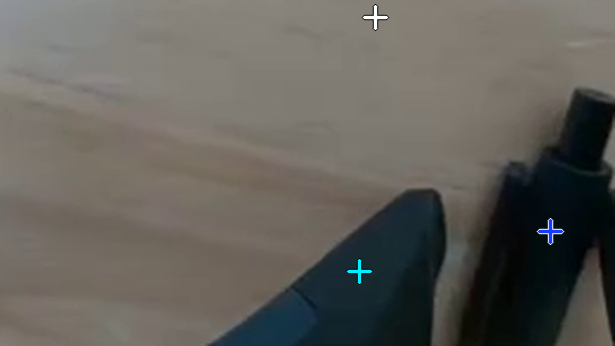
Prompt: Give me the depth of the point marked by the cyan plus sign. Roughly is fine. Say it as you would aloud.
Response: Eight centimetres.

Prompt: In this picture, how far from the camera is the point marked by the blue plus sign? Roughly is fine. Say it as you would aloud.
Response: Ten centimetres.

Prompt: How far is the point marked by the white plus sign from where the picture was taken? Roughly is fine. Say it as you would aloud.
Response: Nine centimetres.

